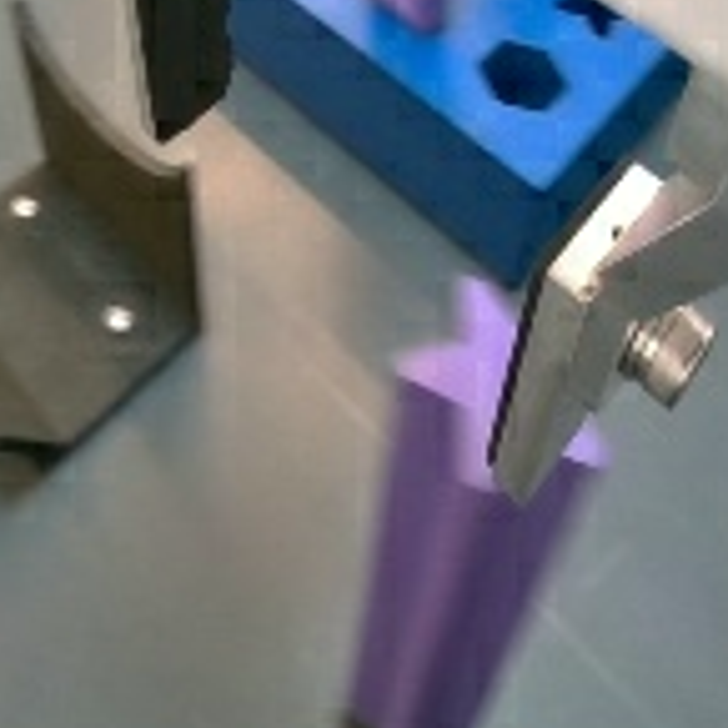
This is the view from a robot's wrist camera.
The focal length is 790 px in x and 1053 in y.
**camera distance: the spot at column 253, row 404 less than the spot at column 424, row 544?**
No

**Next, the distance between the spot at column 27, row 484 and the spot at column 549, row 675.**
0.216 meters

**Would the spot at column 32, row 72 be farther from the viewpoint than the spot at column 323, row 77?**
No

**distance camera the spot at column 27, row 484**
0.313 meters

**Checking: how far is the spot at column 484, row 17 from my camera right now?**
0.411 meters

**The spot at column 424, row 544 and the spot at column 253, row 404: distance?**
0.164 meters

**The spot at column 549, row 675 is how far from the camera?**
0.298 meters

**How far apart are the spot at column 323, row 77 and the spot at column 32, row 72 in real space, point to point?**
0.147 meters

